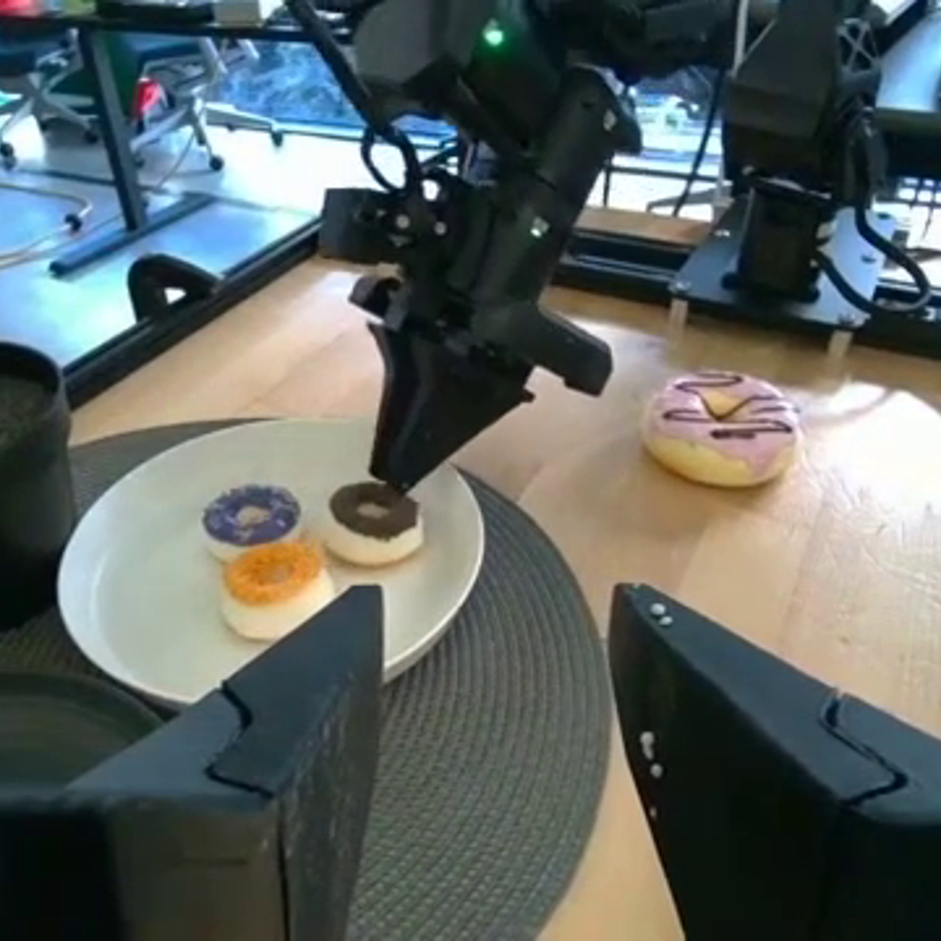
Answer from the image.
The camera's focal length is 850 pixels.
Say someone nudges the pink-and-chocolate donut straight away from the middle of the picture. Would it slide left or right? right
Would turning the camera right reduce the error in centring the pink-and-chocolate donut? yes
